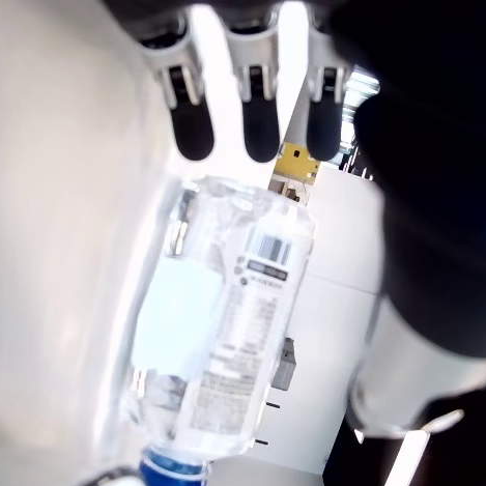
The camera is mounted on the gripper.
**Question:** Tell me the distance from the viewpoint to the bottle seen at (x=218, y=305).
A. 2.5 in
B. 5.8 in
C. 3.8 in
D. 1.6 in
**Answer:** B

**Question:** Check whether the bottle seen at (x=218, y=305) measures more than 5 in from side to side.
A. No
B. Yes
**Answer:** A

